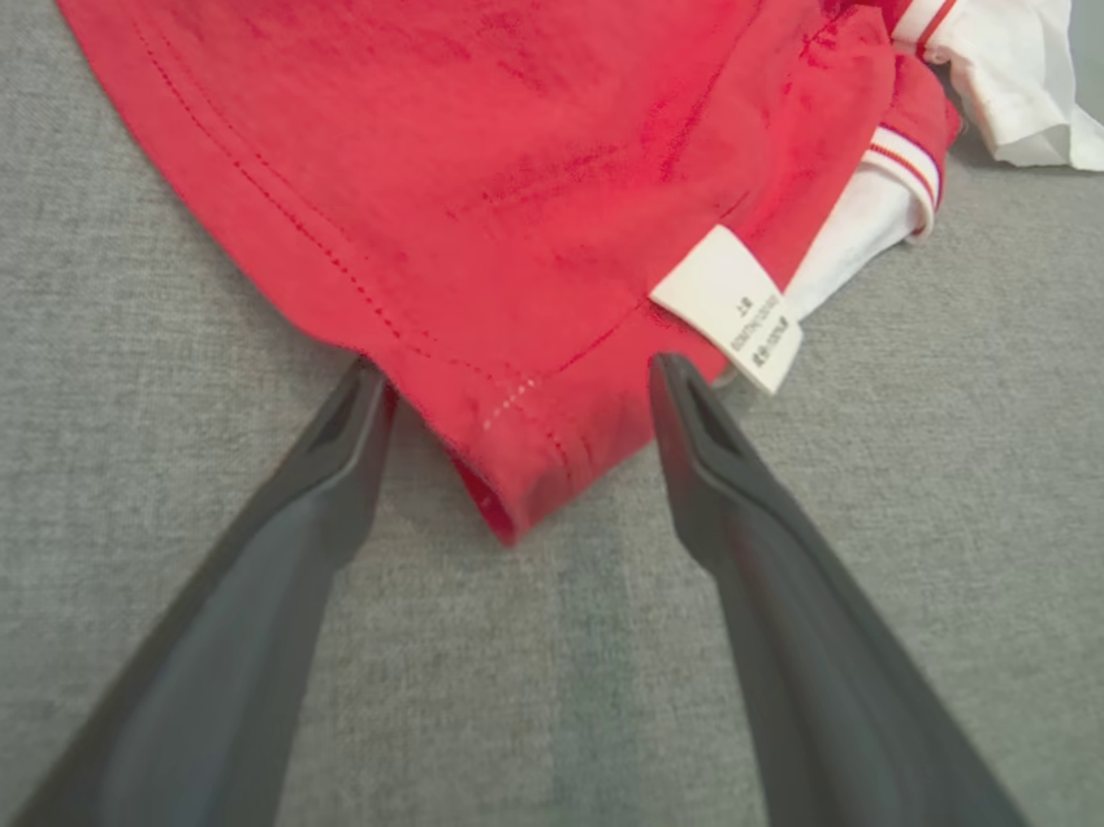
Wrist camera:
[request] Can I get the width of the small white tag?
[reply] 3.0 centimetres.
